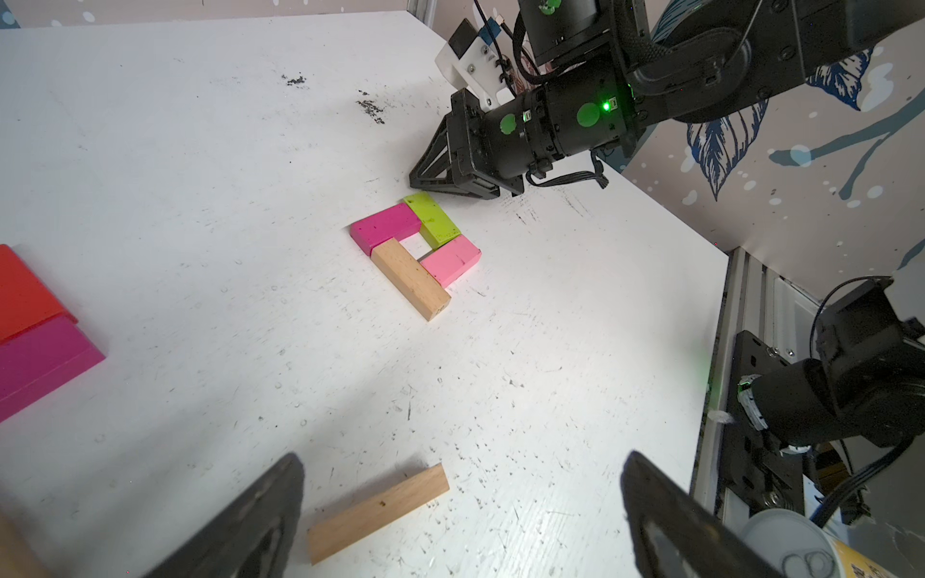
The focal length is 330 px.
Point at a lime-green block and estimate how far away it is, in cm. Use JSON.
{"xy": [432, 220], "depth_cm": 32.0}
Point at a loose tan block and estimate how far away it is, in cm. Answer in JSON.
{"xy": [377, 511], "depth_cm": 17.3}
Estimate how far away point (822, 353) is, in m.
0.269
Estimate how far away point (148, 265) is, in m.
0.227
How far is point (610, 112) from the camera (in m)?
0.225
